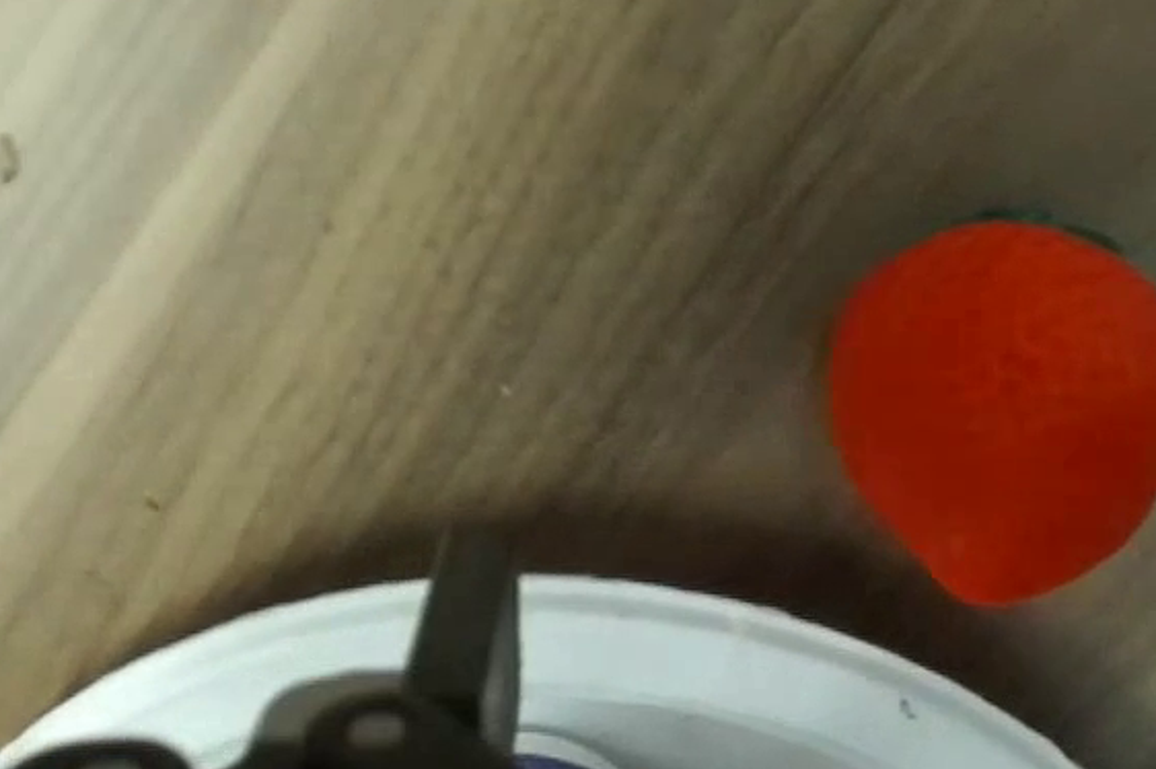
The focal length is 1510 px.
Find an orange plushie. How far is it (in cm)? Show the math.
Pixel: (1013, 412)
Edges: (878, 266), (1140, 527)
Apparent span = √((1140 − 878)² + (527 − 266)²) = 370 px
Real span ≈ 4.4 cm
Distance from the camera = focal length × real span ÷ apparent span = 1510 × 4.4 ÷ 370 = 18.0 cm
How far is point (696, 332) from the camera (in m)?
0.207
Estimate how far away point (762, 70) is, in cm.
19.5
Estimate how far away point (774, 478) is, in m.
0.215
